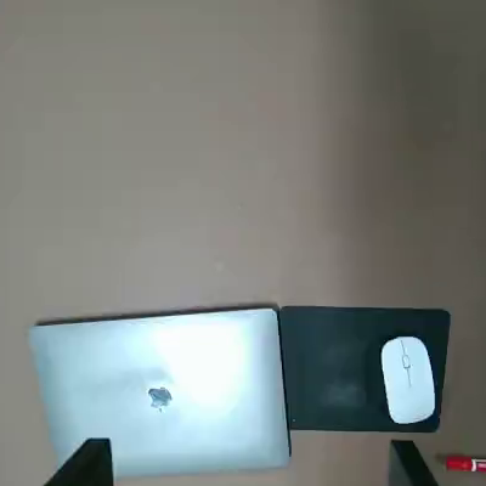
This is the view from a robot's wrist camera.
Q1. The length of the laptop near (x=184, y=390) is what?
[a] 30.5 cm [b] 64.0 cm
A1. [a] 30.5 cm

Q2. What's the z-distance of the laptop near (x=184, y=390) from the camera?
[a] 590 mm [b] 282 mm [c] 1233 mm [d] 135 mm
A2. [a] 590 mm

